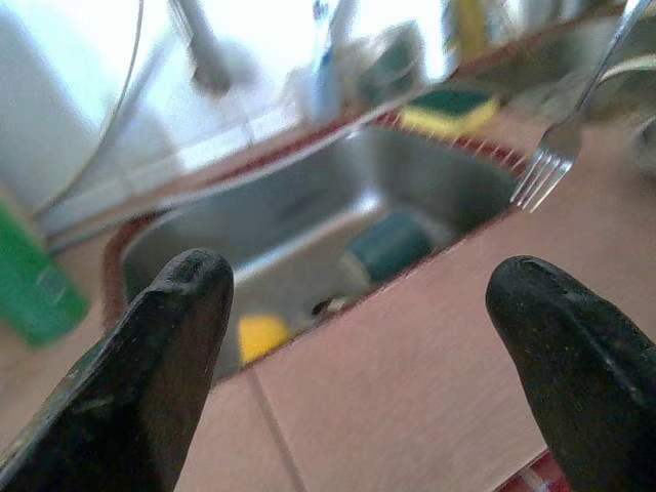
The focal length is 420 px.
- So how far is point (369,478) from the green-and-yellow sponge at (451,104)? I need it in cm. Return JSON.
- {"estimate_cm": 41.5}
- Is point (355,373) nearer to the point the photo was taken from than point (409,464)? Return JSON.
- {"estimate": false}
- How far does point (13,318) sit from point (355,373)? I need it in cm. Return JSON.
- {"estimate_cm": 28.1}
- How far does the camera sit from the green-and-yellow sponge at (451,104)? I need it in cm. Return JSON.
- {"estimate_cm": 48.3}
- what is distance of point (347,259) to the camera
I need it in cm. Return JSON.
- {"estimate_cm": 51.0}
- Tell me how far into the scene point (10,299) sits, measured from the camera. I need it in cm. Return JSON.
- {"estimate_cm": 32.1}
